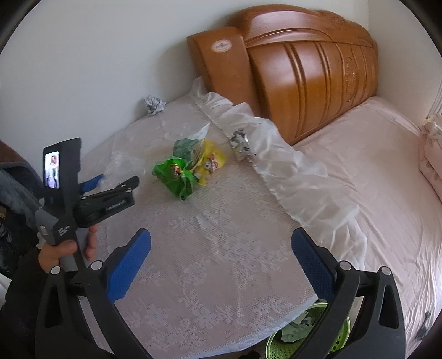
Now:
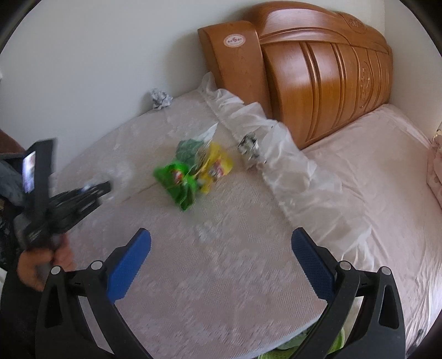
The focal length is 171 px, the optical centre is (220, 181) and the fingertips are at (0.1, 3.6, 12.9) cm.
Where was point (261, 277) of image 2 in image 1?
[259, 257]
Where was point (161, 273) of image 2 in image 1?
[165, 262]
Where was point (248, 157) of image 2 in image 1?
[238, 150]
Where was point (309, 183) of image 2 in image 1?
[296, 170]
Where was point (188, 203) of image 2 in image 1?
[187, 194]
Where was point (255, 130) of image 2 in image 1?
[244, 127]
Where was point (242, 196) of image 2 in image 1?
[236, 185]
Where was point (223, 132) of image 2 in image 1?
[215, 131]
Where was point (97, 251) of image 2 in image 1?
[102, 249]
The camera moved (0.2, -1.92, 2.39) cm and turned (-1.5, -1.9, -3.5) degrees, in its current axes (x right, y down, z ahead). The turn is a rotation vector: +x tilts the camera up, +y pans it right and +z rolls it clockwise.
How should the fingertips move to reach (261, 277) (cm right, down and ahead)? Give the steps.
Match in image 1: (259, 257)
Lens distortion: too large to triangulate
Estimated depth ≈ 17.6 cm
Right of the camera ≈ 4.8 cm
Down from the camera ≈ 11.3 cm
From the fingertips = (right, down, depth) − fingertips = (4.8, 11.3, 17.6) − (0.1, 3.6, 12.9) = (4.7, 7.7, 4.7) cm
Between the fingers? no
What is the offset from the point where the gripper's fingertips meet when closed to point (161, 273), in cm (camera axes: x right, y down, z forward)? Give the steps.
Match in image 1: (165, 262)
Lens distortion: too large to triangulate
Estimated depth ≈ 19.8 cm
Right of the camera ≈ -8.0 cm
Down from the camera ≈ 12.4 cm
From the fingertips = (right, down, depth) − fingertips = (-8.0, 12.4, 19.8) − (0.1, 3.6, 12.9) = (-8.1, 8.8, 6.9) cm
Between the fingers? no
